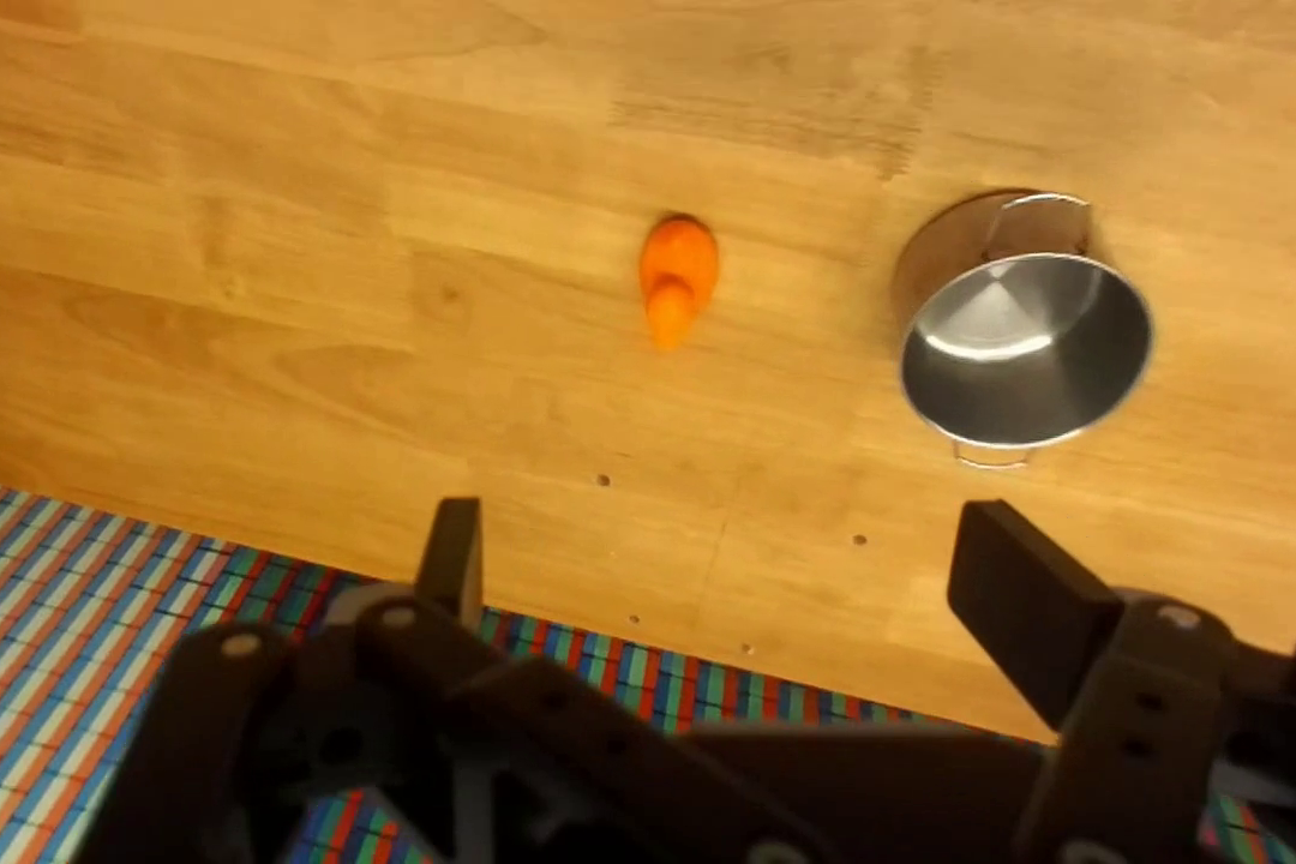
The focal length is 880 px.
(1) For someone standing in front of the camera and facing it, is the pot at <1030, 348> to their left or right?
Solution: left
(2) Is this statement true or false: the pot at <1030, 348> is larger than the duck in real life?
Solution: true
